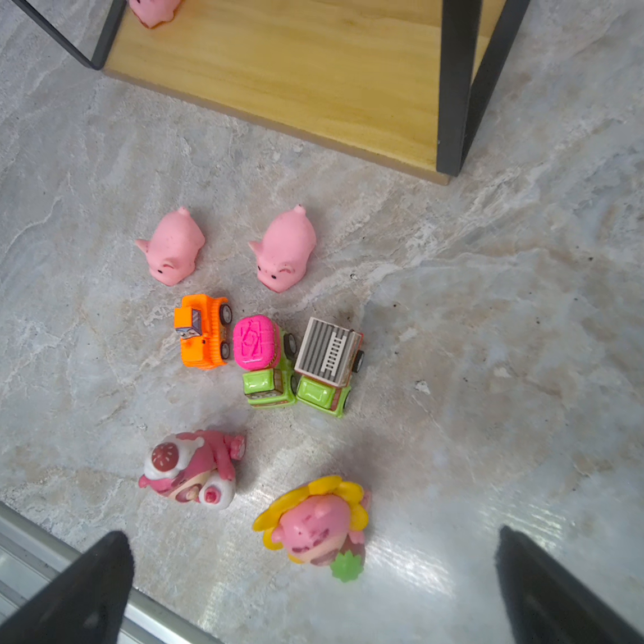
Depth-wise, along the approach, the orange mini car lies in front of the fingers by 6.2 in.
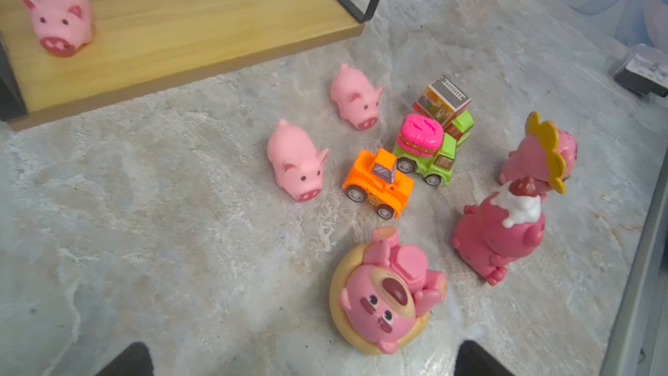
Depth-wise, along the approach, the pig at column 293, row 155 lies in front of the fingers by 4.6 in.
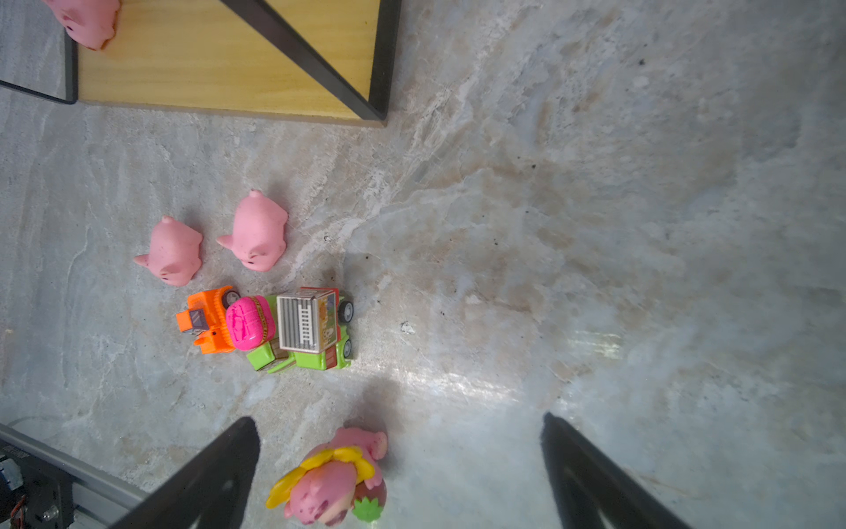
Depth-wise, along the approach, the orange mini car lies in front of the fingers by 4.0 in.
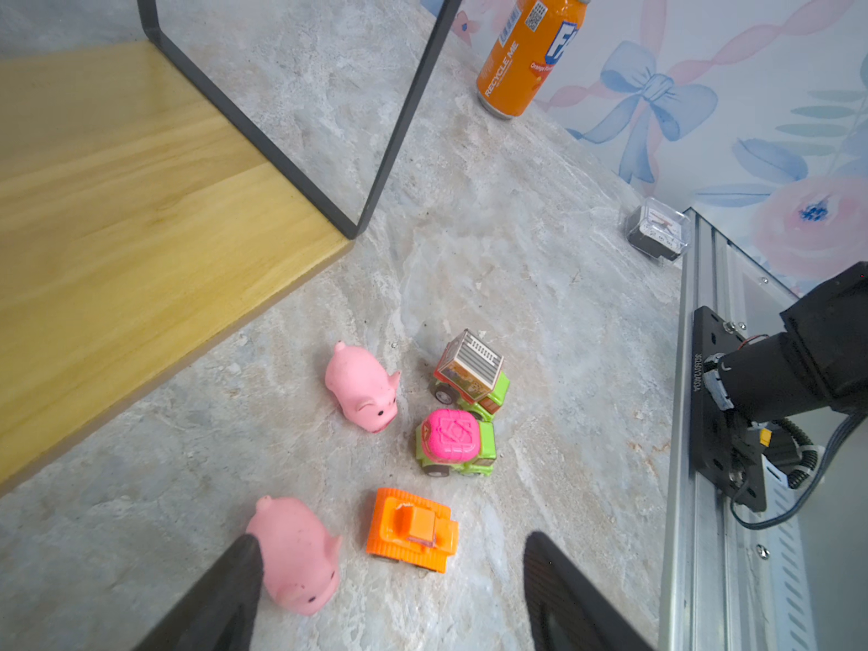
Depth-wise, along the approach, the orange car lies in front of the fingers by 2.0 in.
